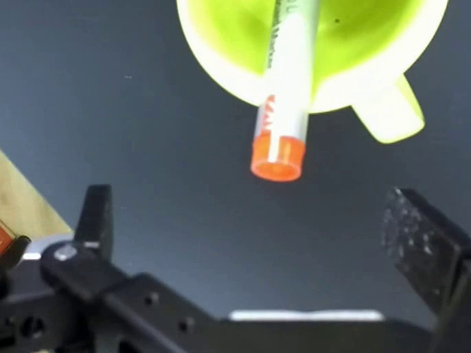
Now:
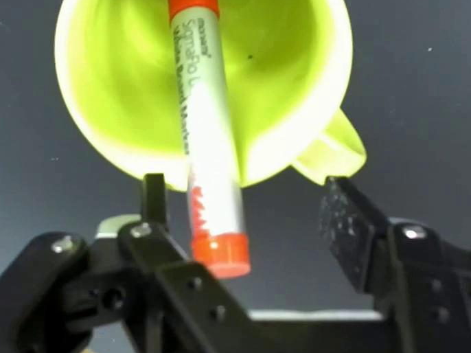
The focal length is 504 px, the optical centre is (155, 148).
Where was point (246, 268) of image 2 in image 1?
[298, 170]
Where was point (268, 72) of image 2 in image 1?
[349, 37]
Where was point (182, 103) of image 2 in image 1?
[276, 26]
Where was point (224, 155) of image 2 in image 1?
[301, 77]
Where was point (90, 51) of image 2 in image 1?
out of view
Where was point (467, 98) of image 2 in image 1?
out of view
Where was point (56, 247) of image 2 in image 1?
on the gripper
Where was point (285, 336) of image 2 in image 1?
on the gripper
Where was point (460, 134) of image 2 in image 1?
out of view
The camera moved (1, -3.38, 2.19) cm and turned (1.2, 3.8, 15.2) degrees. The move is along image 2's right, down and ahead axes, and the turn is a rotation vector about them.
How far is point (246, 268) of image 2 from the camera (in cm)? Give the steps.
In image 1: (298, 170)
Lens distortion: small
With the camera's turn undone = (298, 170) rotated by (-1.2, -3.8, -15.2) degrees = (265, 147)
Disparity in y = 147 - 268 = -121 px
Pixels from centre = 147 - 148 = -1 px
Depth = (focal length * move down - pixels from centre * move ahead) / disparity = (504 * (-3.38) - (-1) * 2.19) / (-121) = (-1703.52 - (-2.19)) / (-121) = -1701.33 / (-121) = 14.1 cm
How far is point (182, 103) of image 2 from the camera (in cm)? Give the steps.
In image 1: (276, 26)
Lens distortion: small
With the camera's turn undone = (276, 26) rotated by (-1.2, -3.8, -15.2) degrees = (207, 16)
Disparity in y = 16 - 103 = -87 px
Pixels from centre = 16 - 148 = -132 px
Depth = (focal length * move down - pixels from centre * move ahead) / disparity = (504 * (-3.38) - (-132) * 2.19) / (-87) = (-1703.52 - (-289.08)) / (-87) = -1414.44 / (-87) = 16.3 cm
